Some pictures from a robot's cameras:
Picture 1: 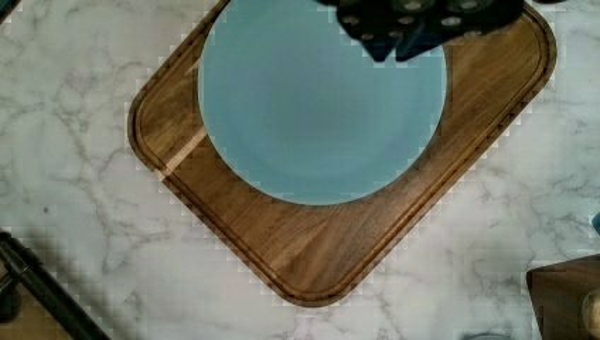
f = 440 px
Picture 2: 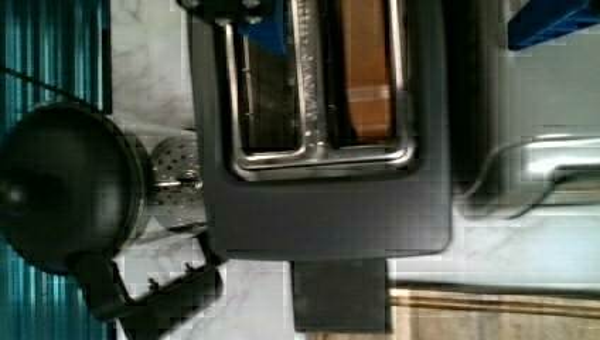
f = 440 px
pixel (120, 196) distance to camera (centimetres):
23.9
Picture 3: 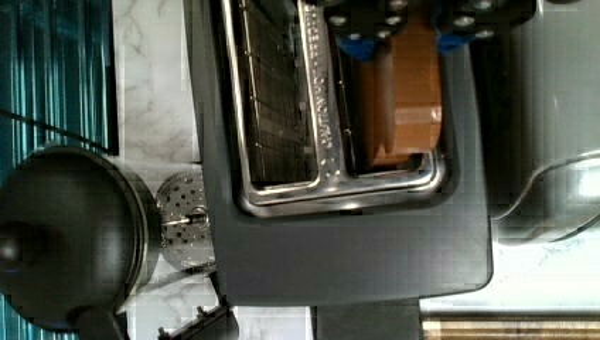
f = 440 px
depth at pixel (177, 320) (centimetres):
41.7
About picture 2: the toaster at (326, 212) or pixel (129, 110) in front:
toaster at (326, 212)
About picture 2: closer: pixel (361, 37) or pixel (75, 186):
pixel (361, 37)
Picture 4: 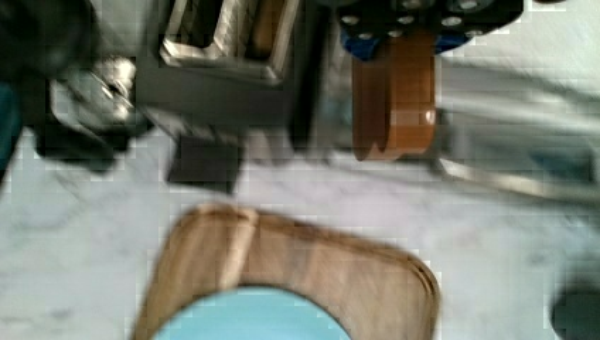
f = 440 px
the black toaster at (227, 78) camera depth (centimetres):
34.5
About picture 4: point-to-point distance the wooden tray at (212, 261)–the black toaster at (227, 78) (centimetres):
22.5
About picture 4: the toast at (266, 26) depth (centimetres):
39.8
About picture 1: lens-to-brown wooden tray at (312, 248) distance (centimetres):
45.9
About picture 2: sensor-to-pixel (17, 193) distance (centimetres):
21.5
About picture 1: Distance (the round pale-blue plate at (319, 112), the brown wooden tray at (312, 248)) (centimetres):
14.3
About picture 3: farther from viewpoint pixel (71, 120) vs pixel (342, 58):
pixel (71, 120)
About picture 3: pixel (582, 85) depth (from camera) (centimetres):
15.6
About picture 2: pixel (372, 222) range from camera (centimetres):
22.0
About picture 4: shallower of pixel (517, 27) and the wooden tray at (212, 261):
pixel (517, 27)
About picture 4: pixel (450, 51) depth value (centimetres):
30.9
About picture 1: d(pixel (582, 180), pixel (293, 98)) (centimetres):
30.7
